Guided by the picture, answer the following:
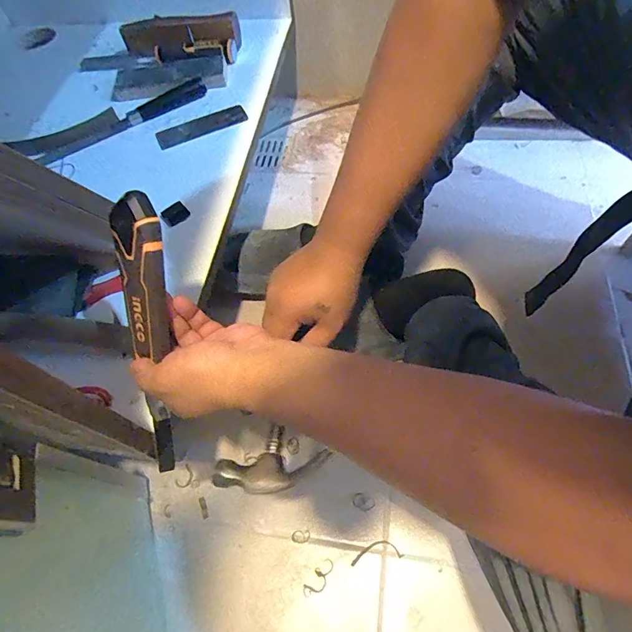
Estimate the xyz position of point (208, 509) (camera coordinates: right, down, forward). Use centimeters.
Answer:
(-13.3, 23.9, 51.2)

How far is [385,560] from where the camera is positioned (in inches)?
18.61

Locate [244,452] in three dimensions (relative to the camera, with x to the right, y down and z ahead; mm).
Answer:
(-92, 176, 533)

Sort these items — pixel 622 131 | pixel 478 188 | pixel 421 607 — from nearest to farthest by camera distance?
pixel 421 607 → pixel 622 131 → pixel 478 188

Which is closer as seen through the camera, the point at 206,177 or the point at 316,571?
the point at 316,571

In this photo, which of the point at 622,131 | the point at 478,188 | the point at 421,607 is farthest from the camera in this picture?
the point at 478,188

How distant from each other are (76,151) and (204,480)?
1.684ft

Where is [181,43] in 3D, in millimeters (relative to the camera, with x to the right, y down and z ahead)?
(-219, -444, 677)

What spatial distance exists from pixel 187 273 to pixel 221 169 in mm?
179

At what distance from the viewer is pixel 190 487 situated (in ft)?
1.717

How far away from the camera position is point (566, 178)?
2.365 ft

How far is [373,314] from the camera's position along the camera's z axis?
516mm

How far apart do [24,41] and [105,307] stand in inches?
28.79

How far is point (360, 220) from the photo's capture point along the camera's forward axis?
369 mm

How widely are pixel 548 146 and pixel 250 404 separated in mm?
758

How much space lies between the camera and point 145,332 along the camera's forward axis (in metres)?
0.340

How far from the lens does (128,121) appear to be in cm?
63.7

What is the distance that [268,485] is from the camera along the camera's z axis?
348 millimetres

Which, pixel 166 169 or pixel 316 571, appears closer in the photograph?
pixel 316 571

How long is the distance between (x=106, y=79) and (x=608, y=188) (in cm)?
86.1

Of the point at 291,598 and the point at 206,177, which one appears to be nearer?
the point at 291,598

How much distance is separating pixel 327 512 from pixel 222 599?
148mm

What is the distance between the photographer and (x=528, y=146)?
29.91 inches
